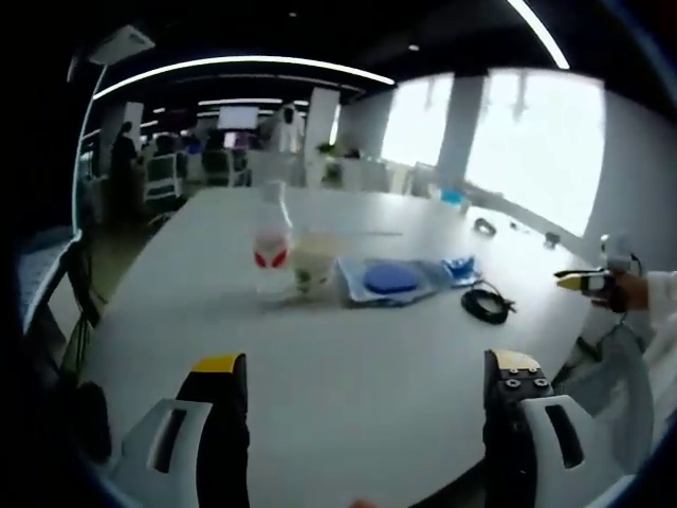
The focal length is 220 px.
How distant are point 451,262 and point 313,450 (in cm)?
48.1

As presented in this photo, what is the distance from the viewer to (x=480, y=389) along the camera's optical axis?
0.226 m

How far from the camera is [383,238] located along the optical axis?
0.625 meters

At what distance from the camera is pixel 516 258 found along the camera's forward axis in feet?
2.307

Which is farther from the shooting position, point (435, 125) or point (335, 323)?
point (435, 125)

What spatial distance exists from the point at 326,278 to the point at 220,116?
327.4 centimetres

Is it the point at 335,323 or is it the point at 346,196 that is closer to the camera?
the point at 335,323

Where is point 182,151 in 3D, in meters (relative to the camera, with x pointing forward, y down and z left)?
(2.190, -1.526, 2.498)

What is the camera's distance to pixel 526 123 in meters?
1.717

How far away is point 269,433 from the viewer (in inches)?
6.03

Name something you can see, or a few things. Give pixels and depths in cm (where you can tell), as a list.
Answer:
- disc packet [389, 280]: 41.1 cm
- bottle [273, 235]: 27.1 cm
- cable [487, 305]

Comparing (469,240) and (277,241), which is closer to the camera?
(277,241)

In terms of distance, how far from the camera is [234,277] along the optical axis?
0.354 meters

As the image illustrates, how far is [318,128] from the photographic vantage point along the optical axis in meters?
4.820

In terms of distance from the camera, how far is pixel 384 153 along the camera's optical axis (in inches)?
164.60

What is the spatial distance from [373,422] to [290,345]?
138 mm

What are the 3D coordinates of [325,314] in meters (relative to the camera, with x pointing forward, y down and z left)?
(0.321, 0.081, 0.048)

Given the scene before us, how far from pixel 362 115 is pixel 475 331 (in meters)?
5.628
